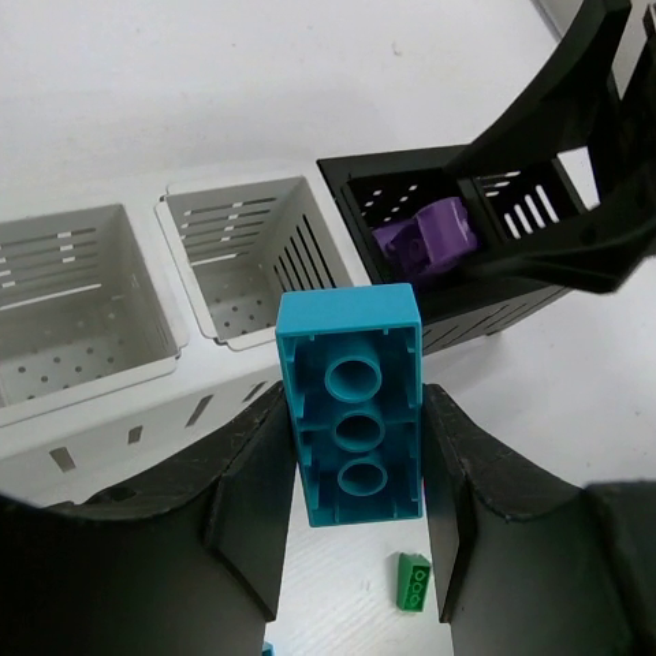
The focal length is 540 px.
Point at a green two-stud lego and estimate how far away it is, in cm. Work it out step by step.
Location: (416, 567)
Endpoints: (411, 611), (415, 556)
Apparent size = √((415 - 411)² + (611 - 556)²) = 55 px
True size ≈ 3.5 cm
Distance = focal length · true size / apparent size = 540 · 3.5 / 55 = 34.4 cm
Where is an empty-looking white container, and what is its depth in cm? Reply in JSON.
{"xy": [56, 320], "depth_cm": 30.4}
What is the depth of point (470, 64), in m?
0.593
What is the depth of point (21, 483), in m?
0.246
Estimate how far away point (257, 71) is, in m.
0.462
